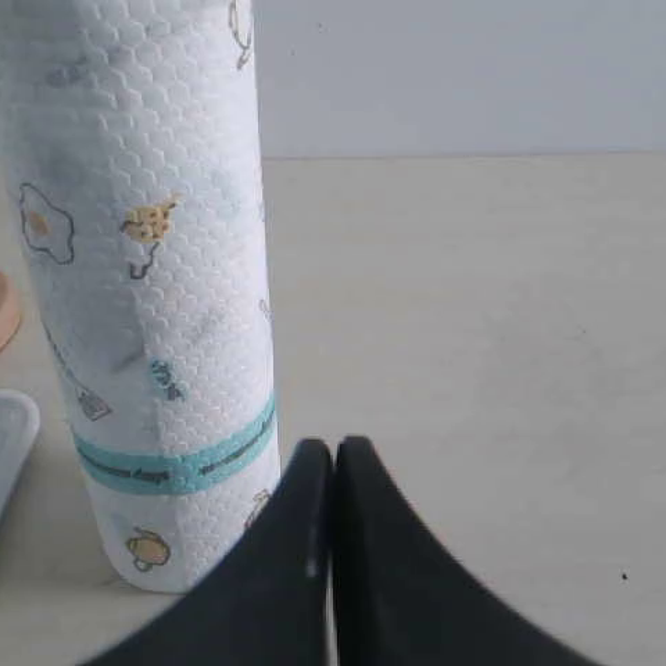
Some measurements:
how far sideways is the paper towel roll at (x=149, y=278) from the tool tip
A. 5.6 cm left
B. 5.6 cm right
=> A.
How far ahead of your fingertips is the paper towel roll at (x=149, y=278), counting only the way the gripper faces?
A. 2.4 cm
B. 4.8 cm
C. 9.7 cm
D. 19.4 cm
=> C.
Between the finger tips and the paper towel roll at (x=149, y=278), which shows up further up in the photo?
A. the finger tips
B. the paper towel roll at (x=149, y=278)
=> B.
